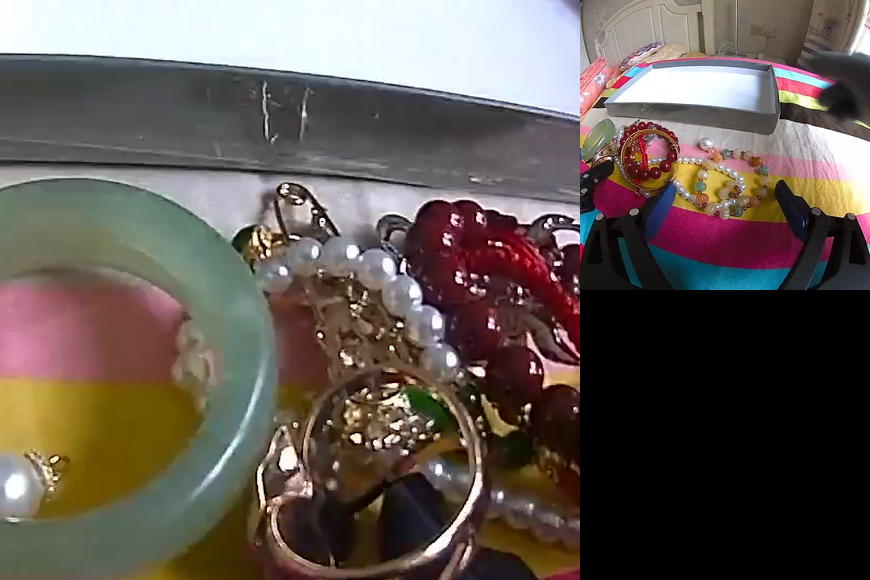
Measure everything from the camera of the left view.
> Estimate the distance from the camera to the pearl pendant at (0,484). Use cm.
The range from the camera to the pearl pendant at (0,484) is 9.7 cm.
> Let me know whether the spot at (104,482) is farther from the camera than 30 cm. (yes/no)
No.
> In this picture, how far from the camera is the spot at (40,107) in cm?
The spot at (40,107) appears at a camera distance of 14.0 cm.
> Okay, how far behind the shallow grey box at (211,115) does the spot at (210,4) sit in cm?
The distance from the camera to the spot at (210,4) exceeds that to the shallow grey box at (211,115) by 6.4 cm.
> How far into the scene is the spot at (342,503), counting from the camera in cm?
The spot at (342,503) lies at roughly 10.8 cm from the camera.
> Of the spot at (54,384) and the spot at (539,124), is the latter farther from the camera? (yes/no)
Yes.
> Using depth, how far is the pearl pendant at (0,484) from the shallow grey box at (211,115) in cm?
The distance from the pearl pendant at (0,484) to the shallow grey box at (211,115) is 9.3 cm.
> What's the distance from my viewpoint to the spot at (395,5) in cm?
The spot at (395,5) appears at a camera distance of 24.1 cm.
